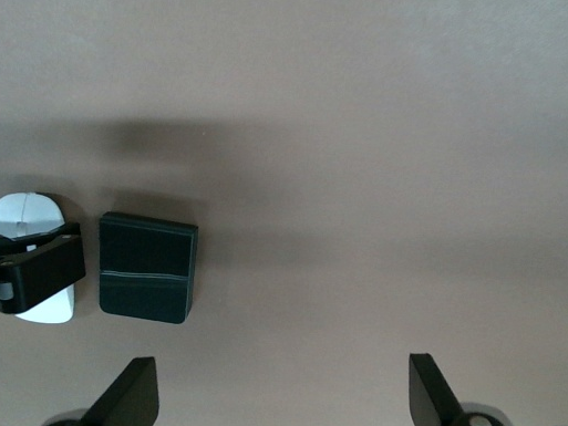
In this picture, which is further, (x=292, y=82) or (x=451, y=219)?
(x=451, y=219)

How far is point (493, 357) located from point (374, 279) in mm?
128

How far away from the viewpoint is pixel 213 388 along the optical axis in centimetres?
39.0

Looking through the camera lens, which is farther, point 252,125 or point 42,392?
point 42,392

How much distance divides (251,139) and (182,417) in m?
0.268

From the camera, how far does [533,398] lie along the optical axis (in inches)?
14.38

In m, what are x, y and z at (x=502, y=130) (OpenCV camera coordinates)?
(0.157, -0.060, 0.297)

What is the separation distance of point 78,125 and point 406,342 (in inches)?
12.27

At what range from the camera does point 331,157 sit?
314 mm

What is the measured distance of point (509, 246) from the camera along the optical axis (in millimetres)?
323

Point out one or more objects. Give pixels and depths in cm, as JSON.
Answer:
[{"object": "phone", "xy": [148, 266], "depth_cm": 33.6}]

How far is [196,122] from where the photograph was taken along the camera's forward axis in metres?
0.315

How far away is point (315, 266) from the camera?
0.343m

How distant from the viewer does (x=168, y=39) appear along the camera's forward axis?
0.299 metres

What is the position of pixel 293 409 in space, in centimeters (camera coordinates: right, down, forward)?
(0.9, 17.9, 39.0)

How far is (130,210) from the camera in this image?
342mm

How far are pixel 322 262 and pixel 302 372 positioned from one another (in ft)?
0.351

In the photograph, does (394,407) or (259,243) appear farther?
(394,407)
